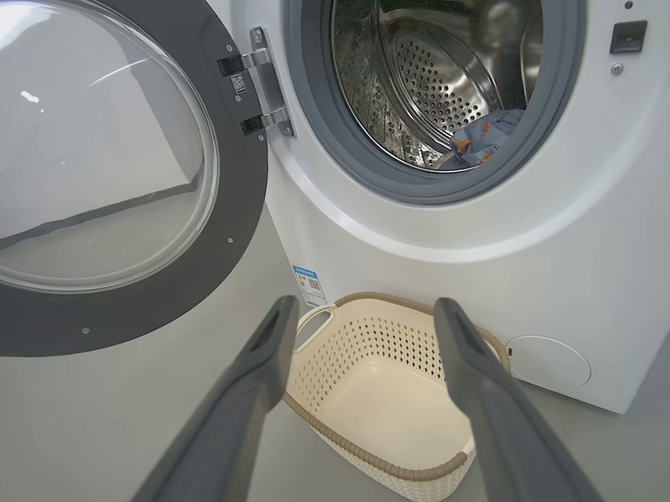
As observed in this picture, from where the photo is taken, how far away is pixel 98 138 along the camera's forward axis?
1.242 feet

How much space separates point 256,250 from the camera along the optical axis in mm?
1067

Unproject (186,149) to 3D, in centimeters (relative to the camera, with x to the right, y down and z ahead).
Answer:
(-18.3, -12.5, 43.1)

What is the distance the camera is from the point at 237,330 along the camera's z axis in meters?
0.772

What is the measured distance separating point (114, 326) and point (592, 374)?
0.609 m

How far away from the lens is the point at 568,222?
1.061 feet

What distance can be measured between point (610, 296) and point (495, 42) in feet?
1.592

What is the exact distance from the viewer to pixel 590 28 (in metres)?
0.246

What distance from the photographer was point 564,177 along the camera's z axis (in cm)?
31.7

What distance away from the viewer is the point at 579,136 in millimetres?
291

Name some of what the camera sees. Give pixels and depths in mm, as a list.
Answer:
- machine [608, 243]: 309 mm

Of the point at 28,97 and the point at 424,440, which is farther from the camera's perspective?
the point at 424,440

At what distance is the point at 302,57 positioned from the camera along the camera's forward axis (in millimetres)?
424

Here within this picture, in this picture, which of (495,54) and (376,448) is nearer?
(376,448)

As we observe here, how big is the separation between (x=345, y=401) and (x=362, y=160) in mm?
384

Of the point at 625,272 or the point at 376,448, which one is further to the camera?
the point at 376,448

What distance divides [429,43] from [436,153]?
198 millimetres

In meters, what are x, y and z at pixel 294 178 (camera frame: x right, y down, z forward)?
(-0.062, -0.113, 0.538)
